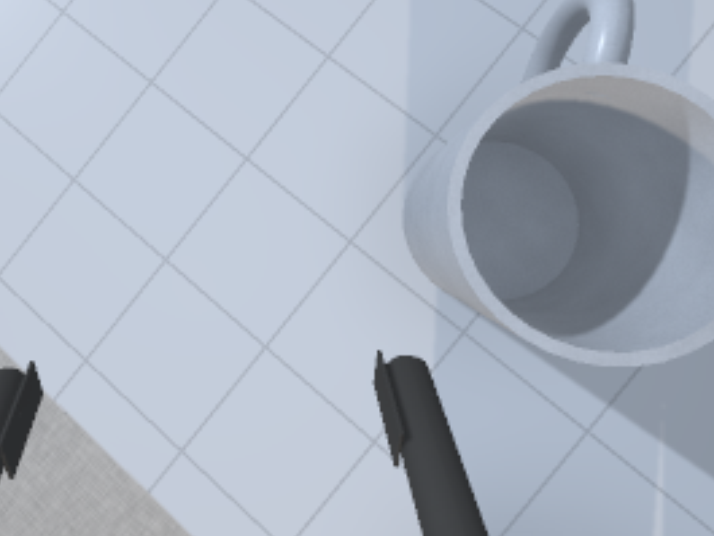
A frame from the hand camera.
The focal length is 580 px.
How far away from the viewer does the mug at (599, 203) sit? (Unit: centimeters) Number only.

21.4

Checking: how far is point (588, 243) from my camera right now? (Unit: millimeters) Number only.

224

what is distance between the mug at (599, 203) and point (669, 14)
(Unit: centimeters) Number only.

8.6

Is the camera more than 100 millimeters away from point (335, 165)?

Yes

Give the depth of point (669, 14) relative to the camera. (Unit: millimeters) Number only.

234

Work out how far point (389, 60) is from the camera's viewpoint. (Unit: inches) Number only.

9.1

